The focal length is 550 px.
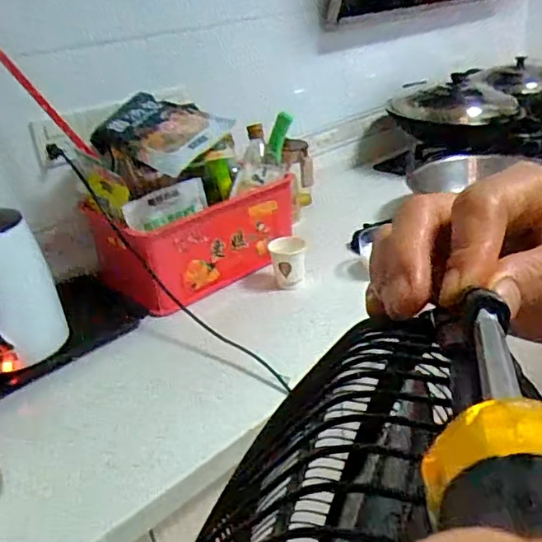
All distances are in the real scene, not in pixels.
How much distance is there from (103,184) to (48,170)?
14.8cm

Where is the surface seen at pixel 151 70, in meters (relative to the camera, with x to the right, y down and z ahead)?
(-0.273, -0.461, 1.266)

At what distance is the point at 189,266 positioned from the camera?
100.5 cm

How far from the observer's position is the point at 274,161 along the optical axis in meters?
1.136

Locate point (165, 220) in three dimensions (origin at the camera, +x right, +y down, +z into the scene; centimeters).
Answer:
(-18.2, -8.7, 94.7)

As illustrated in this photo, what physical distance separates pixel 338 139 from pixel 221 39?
409mm

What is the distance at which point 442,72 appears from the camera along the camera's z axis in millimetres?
1828

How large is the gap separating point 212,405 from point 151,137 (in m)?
0.456

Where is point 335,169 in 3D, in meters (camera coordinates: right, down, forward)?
(0.181, -0.286, 1.547)

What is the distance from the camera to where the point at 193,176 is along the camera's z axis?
966 millimetres

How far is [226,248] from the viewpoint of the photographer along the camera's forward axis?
1.043 m

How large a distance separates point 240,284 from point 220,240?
95mm

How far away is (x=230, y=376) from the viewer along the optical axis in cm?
82.6

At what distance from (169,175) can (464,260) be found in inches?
31.67

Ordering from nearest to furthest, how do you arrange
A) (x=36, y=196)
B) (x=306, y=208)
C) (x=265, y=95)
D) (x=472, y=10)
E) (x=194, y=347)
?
(x=194, y=347) < (x=36, y=196) < (x=306, y=208) < (x=265, y=95) < (x=472, y=10)

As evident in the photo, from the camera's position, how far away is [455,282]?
17.8cm

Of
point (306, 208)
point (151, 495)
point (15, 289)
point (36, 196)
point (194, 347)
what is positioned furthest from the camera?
point (306, 208)

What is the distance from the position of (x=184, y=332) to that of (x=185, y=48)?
681 millimetres

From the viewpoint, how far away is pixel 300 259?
1017 mm

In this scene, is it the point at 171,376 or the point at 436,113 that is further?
the point at 436,113

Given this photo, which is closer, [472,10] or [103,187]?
[103,187]

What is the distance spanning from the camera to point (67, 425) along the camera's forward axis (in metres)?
0.746

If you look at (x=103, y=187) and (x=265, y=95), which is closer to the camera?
(x=103, y=187)
